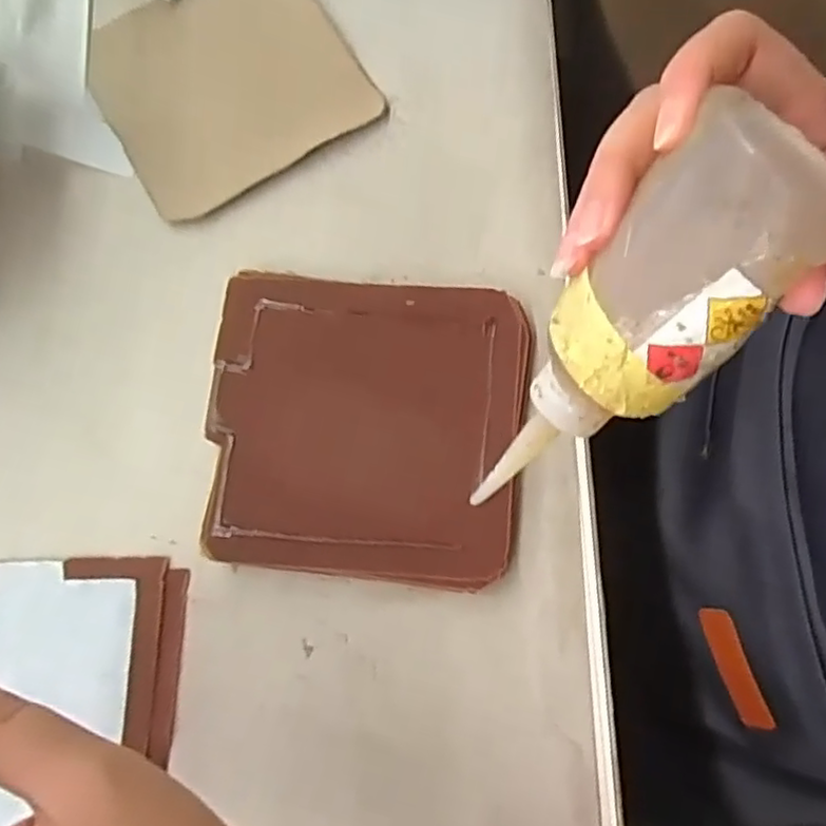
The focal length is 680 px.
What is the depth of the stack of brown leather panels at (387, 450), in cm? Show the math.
Edges: (205, 421), (521, 421)
Physical span: about 14.0 cm
Apparent span = 521 - 205 = 316 px
Depth = focal length * physical span / apparent span = 680 * 14.0 / 316 = 30.1 cm
